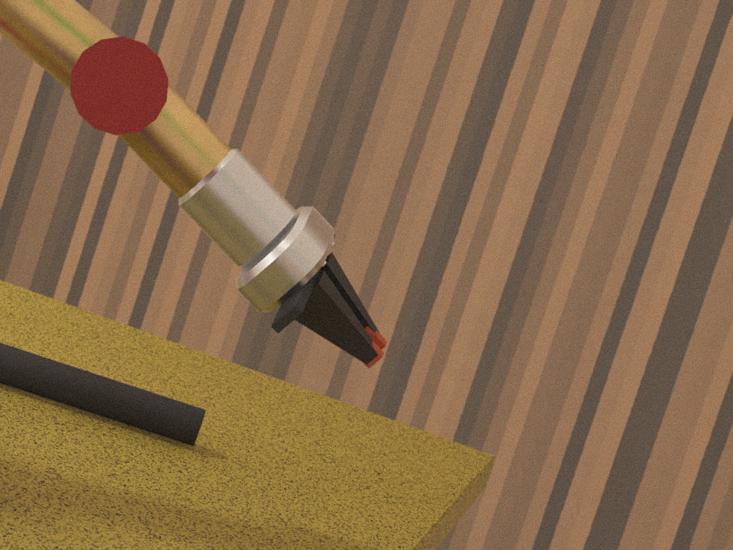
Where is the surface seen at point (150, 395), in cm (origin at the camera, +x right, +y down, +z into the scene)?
(-14.1, 7.8, 122.4)

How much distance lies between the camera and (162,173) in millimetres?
1076

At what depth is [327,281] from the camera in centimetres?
109.2

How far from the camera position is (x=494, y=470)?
364.4 cm

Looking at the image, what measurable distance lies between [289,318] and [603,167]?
260.6cm

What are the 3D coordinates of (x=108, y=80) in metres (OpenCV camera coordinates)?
(-0.144, -0.108, 1.048)

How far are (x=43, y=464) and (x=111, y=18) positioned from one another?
3.020 meters

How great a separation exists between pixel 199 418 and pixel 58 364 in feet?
0.324

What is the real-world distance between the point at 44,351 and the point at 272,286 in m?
0.384

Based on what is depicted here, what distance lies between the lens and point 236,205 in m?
1.071

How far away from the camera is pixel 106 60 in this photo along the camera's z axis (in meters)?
1.047

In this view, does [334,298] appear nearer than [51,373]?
Yes

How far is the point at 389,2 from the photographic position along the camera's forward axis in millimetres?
3758

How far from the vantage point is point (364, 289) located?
3754 mm

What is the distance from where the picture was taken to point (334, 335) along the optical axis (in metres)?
1.094

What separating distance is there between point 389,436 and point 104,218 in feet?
8.260

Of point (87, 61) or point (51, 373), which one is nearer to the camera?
point (87, 61)

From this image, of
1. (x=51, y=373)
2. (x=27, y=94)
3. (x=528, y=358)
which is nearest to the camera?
(x=51, y=373)

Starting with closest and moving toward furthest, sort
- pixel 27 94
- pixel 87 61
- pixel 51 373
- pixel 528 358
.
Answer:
1. pixel 87 61
2. pixel 51 373
3. pixel 528 358
4. pixel 27 94

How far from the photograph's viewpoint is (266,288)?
1068mm

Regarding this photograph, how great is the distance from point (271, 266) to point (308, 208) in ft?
0.199

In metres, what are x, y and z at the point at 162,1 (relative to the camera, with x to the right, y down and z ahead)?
(-0.428, -0.572, 3.939)
